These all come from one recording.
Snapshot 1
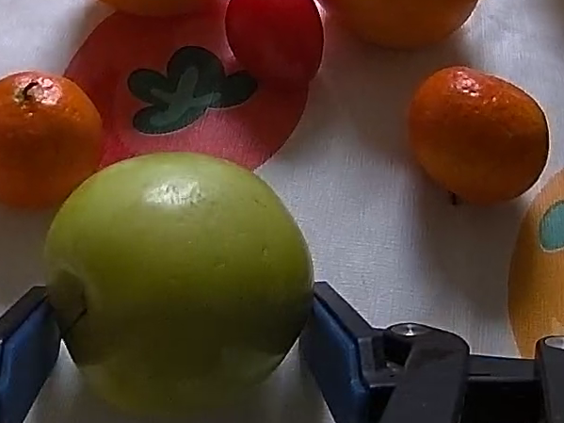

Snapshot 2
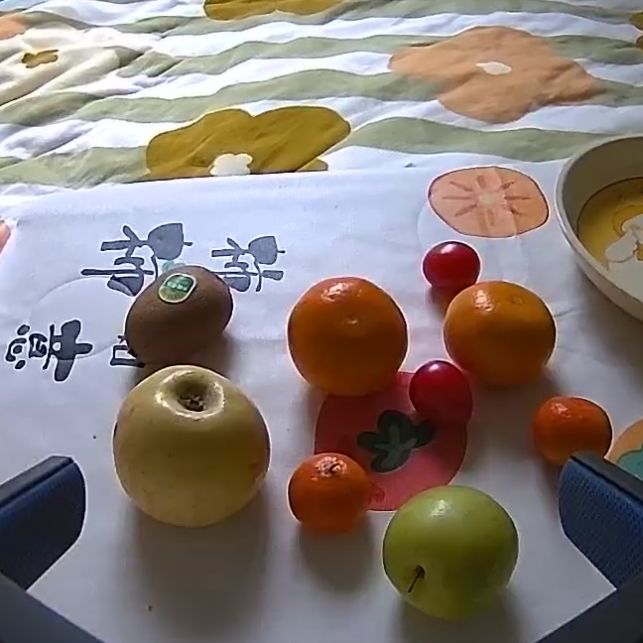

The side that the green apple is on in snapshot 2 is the right.
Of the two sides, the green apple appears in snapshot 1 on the left.
